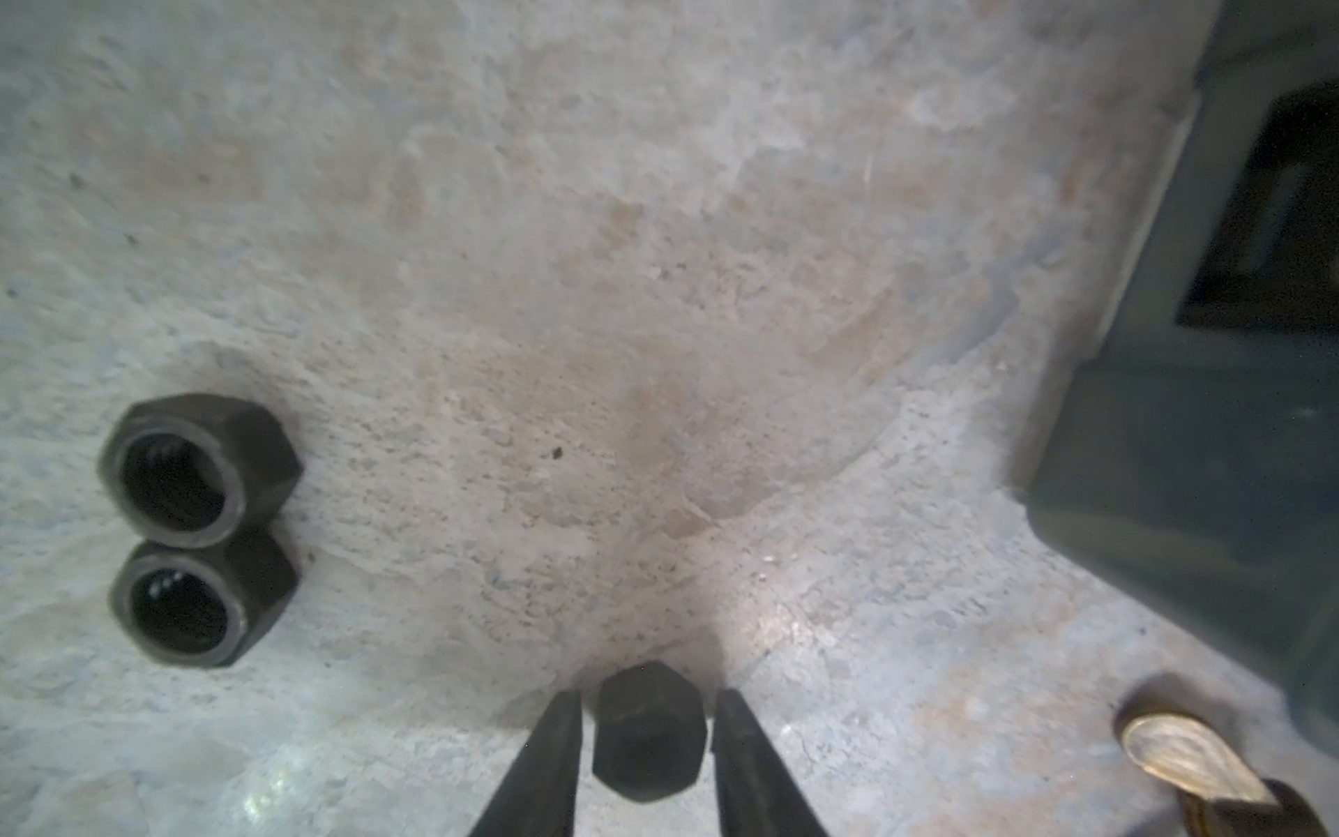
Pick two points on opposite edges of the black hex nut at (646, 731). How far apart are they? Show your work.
Real size ≈ 2.1 cm
Edges: (595, 729), (707, 735)
Apparent size = sqrt((707 - 595)^2 + (735 - 729)^2) = 112 px
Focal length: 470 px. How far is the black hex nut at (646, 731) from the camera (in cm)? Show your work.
Distance = focal length * real size / apparent size = 470 * 2.1 / 112 = 8.8 cm
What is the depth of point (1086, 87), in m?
0.07
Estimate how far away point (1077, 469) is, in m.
0.08
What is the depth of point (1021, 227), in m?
0.08
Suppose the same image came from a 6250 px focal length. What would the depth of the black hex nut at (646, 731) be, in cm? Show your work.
Distance = focal length * real size / apparent size = 6250 * 2.1 / 112 = 117.2 cm
